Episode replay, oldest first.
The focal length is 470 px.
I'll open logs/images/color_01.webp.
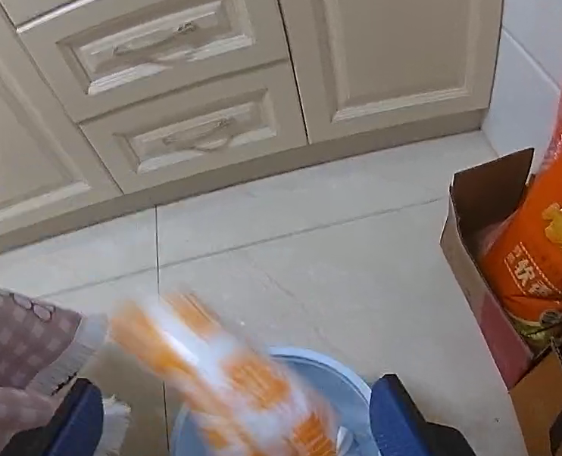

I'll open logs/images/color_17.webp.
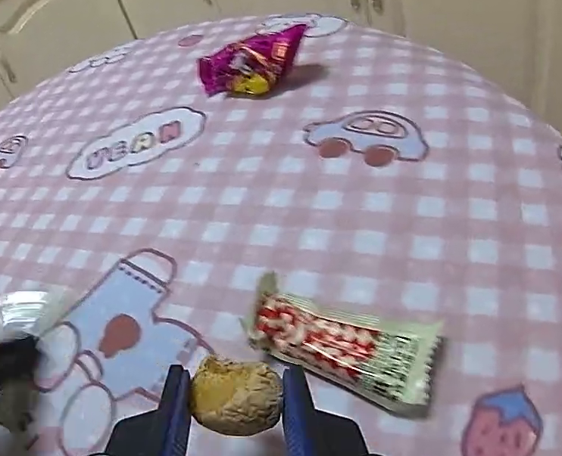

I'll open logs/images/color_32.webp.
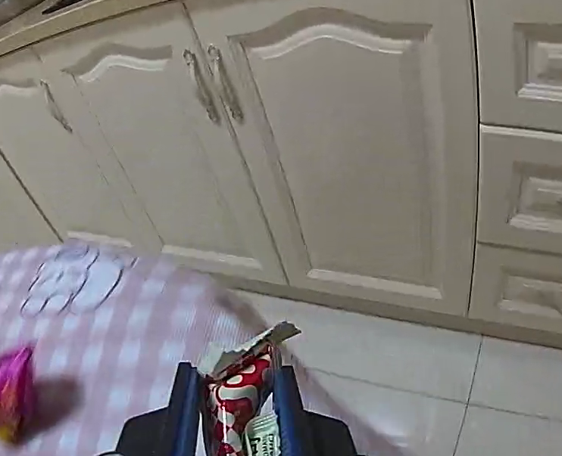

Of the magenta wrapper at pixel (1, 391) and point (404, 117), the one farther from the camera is point (404, 117).
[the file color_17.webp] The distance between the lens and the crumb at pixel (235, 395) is 0.113 m.
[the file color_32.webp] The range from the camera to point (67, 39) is 0.757 m.
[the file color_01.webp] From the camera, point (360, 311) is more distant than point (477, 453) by 0.179 m.
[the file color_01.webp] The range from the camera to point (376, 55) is 0.790 m.
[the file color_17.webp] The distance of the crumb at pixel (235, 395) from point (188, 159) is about 0.175 m.
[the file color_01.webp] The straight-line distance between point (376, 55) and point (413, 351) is 0.518 m.
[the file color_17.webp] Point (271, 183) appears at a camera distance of 0.231 m.
